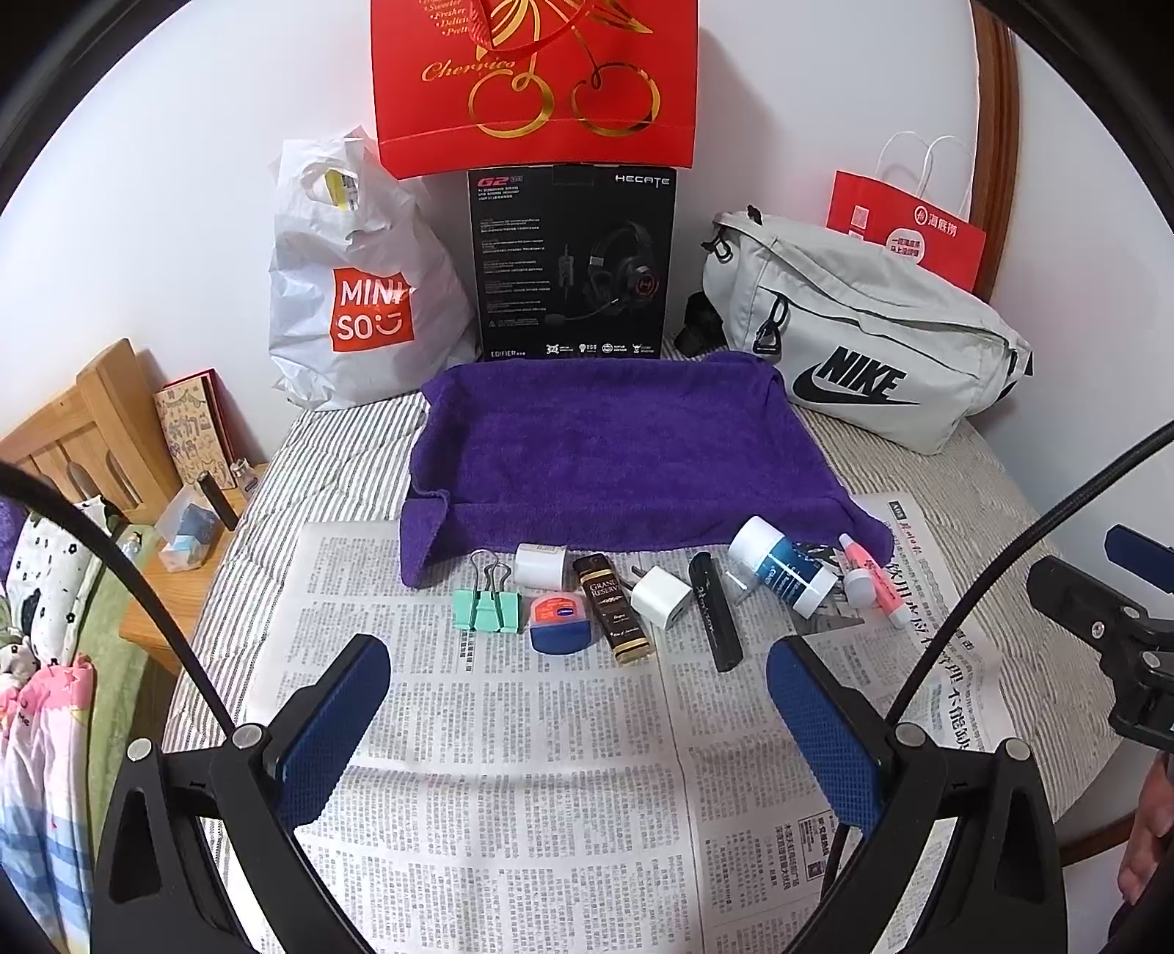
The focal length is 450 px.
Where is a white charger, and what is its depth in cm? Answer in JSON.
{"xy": [662, 599], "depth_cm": 26.5}
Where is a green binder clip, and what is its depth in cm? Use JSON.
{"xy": [486, 606], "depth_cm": 27.3}
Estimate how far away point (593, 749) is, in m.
0.220
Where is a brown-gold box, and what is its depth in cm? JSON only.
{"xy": [613, 610], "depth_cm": 27.7}
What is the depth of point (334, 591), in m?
0.291
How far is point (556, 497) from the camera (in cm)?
35.1
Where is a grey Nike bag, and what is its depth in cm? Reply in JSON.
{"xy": [859, 331], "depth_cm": 37.1}
